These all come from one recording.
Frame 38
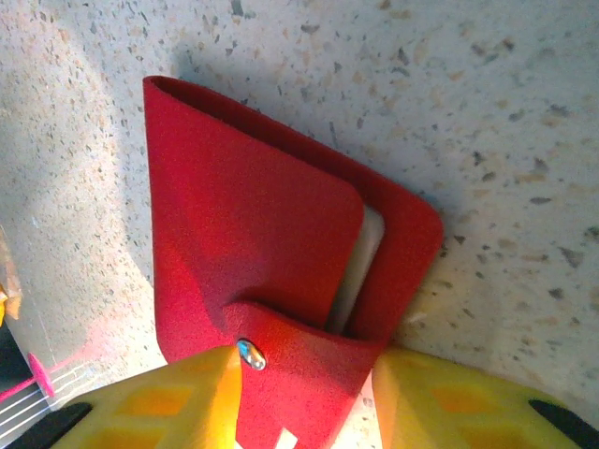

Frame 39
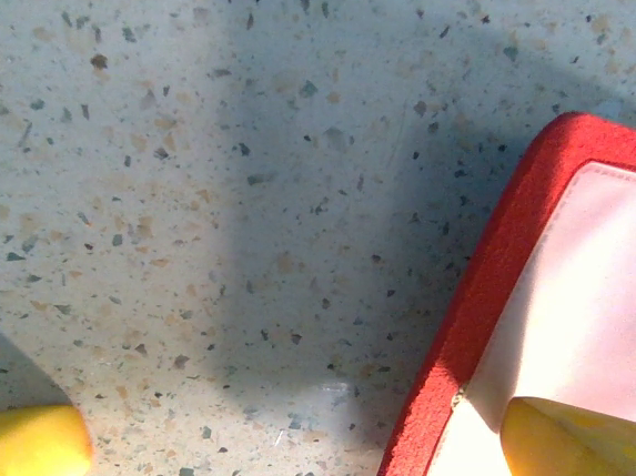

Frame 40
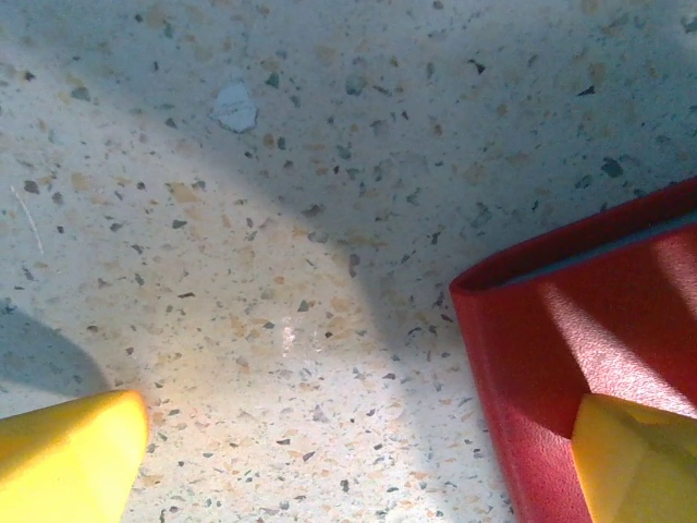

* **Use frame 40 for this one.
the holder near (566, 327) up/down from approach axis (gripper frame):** Up 2.3 cm.
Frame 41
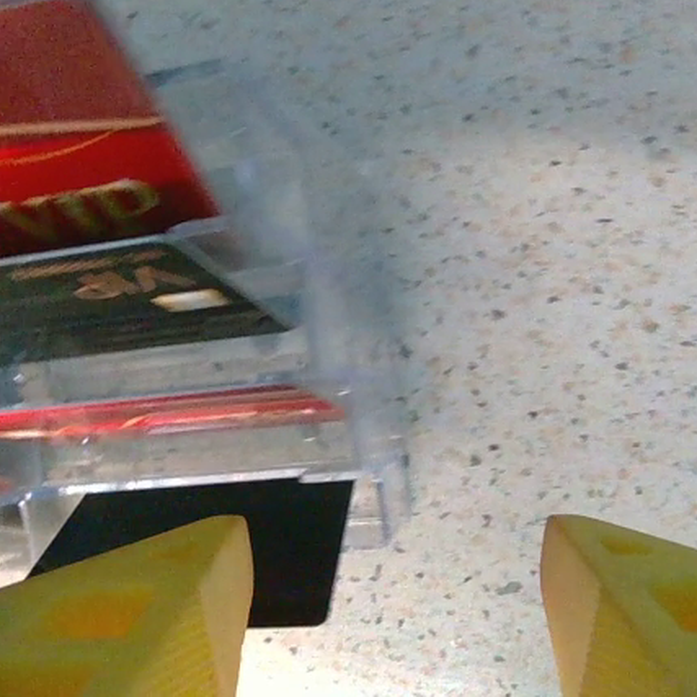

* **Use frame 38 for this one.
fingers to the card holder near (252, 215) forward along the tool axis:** 0.9 cm.
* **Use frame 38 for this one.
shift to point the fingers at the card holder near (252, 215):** Left 1.3 cm; up 3.7 cm.
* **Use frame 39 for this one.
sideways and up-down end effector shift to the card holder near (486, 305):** Right 3.8 cm; up 2.8 cm.
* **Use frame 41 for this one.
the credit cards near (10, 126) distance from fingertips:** 8.2 cm.
